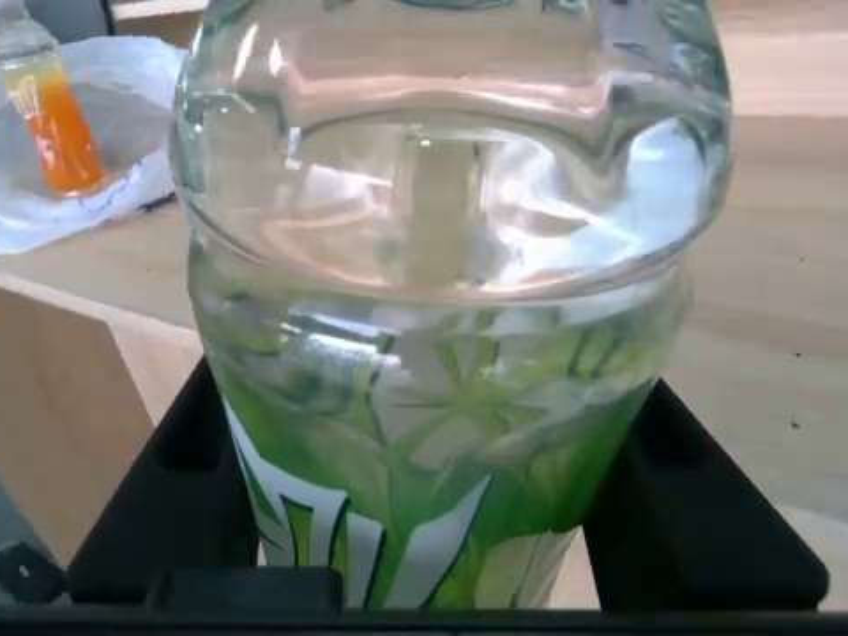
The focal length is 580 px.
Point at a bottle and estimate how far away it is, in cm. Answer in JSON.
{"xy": [25, 55], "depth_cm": 60.5}
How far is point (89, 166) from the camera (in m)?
0.67
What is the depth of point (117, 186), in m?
0.60
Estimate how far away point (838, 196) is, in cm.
41.5
